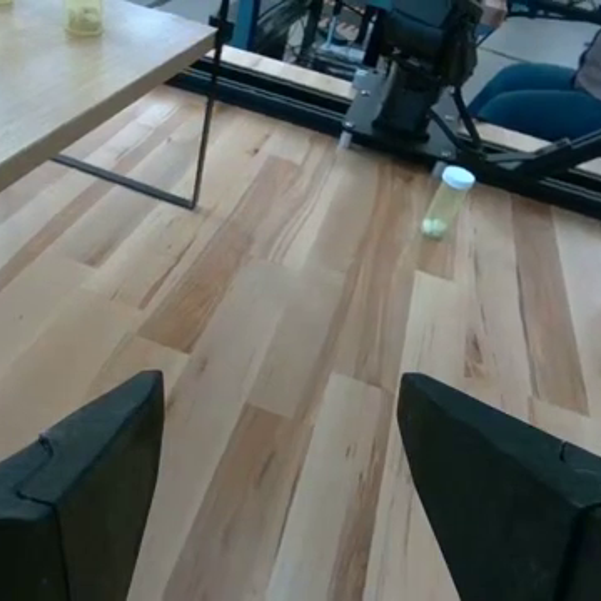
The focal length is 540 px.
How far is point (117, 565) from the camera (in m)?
0.08
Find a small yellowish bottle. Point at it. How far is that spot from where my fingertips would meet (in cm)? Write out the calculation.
Where the fingertips would meet: at (293, 400), depth ≈ 11.0 cm
Small yellowish bottle: at (459, 181), depth ≈ 46.5 cm
Ahead = object depth - fingertip depth = 46.5 - 11.0 = 35.5 cm
Right of the fingertips ≈ 17.7 cm
Down from the fingertips ≈ -12.7 cm
Distance = √(ahead² + right² + down²) = √(35.5² + 17.7² + (-12.7)²) = 41.7 cm
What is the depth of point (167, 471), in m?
0.29
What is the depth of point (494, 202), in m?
0.58
